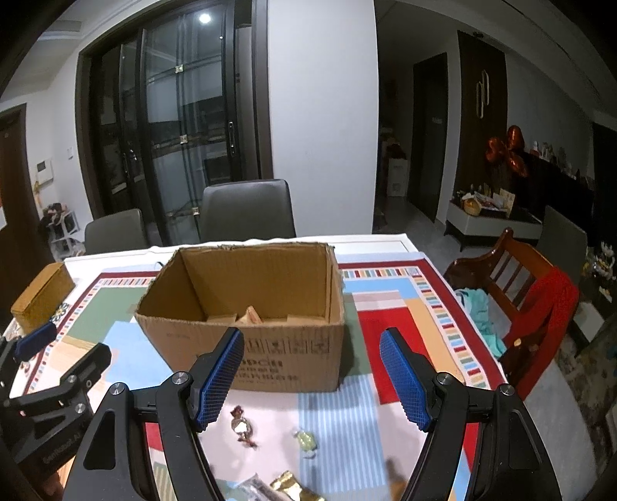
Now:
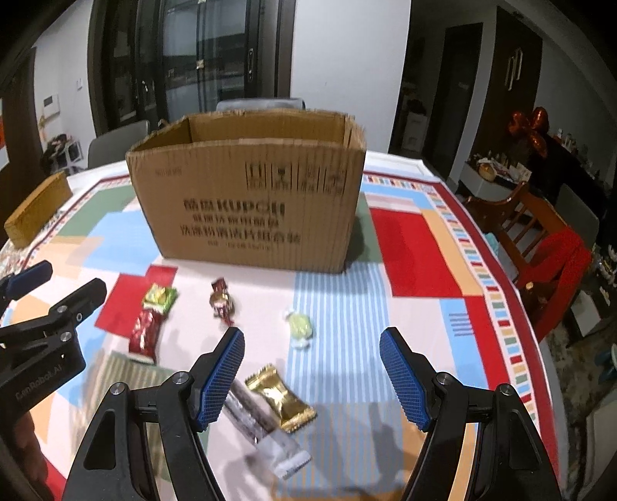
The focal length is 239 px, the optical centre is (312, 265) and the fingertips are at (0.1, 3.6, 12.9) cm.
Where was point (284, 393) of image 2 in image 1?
[300, 490]
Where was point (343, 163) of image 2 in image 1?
[325, 336]
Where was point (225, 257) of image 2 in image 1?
[236, 386]
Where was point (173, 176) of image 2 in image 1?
[182, 338]
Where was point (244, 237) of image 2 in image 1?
[251, 377]
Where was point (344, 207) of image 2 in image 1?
[331, 357]
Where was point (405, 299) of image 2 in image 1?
[391, 404]
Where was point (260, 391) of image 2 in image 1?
[282, 490]
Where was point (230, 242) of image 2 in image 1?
[239, 379]
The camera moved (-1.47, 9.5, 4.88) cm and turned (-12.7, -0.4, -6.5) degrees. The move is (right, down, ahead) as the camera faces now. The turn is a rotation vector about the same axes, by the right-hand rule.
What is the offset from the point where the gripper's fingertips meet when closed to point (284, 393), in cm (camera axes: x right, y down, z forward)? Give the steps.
Match in image 1: (300, 490)
Lens distortion: too large to triangulate
Estimated depth ≈ 16.9 cm
Right of the camera ≈ -2.2 cm
Down from the camera ≈ 10.2 cm
Offset = (right, down, depth) - fingertips = (-2.2, 10.2, 16.9) - (0.1, 3.6, 12.9) = (-2.3, 6.6, 4.0) cm
Between the fingers? no
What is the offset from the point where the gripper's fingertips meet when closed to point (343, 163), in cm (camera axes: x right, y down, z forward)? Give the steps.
Match in image 1: (325, 336)
Lens distortion: too large to triangulate
Estimated depth ≈ 16.9 cm
Right of the camera ≈ 2.4 cm
Down from the camera ≈ -7.7 cm
Offset = (right, down, depth) - fingertips = (2.4, -7.7, 16.9) - (0.1, 3.6, 12.9) = (2.3, -11.3, 4.0) cm
Between the fingers? no
